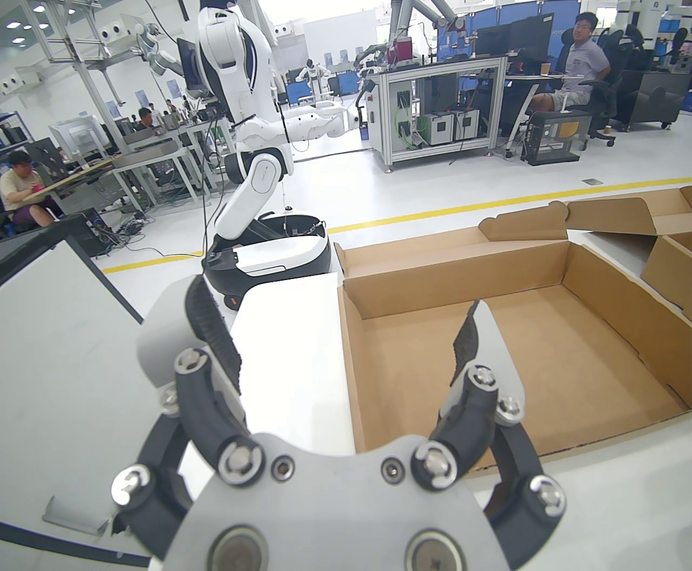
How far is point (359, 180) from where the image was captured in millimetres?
2798

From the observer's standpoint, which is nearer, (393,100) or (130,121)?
(393,100)

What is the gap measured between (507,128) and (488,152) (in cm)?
32.0

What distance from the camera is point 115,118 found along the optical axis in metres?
3.369

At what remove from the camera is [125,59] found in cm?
296.4

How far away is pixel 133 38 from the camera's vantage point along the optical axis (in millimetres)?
2717

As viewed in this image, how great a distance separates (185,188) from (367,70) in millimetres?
2789

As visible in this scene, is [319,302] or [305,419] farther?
[319,302]

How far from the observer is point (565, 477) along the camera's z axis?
0.643 feet

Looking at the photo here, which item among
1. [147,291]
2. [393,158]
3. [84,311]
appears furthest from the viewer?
[393,158]

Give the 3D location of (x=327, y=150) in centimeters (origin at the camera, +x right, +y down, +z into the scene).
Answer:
(-13.4, -209.5, 386.8)

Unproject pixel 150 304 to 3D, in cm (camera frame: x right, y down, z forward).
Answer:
(-134.3, 11.2, 181.3)

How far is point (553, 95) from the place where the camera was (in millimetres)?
2314

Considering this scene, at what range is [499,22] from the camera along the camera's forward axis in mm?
2595

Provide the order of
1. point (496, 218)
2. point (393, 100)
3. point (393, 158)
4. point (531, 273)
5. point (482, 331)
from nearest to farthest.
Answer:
point (482, 331) < point (531, 273) < point (496, 218) < point (393, 100) < point (393, 158)

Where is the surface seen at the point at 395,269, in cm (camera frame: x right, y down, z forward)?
(7.9, -2.6, 34.8)

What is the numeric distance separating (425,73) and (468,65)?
43.0 centimetres

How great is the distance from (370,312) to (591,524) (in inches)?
11.35

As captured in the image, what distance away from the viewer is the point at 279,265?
134.0cm

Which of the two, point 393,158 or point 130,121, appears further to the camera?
point 130,121

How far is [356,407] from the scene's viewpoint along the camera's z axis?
0.207 metres

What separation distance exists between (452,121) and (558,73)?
3.329ft

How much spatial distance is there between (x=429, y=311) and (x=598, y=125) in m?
4.044
